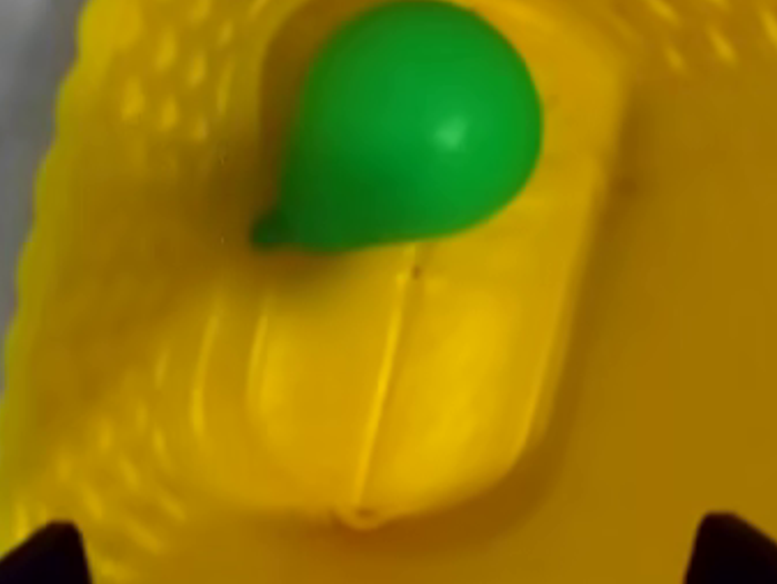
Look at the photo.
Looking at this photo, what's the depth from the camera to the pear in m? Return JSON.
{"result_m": 0.210}
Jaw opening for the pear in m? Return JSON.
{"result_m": 0.063}
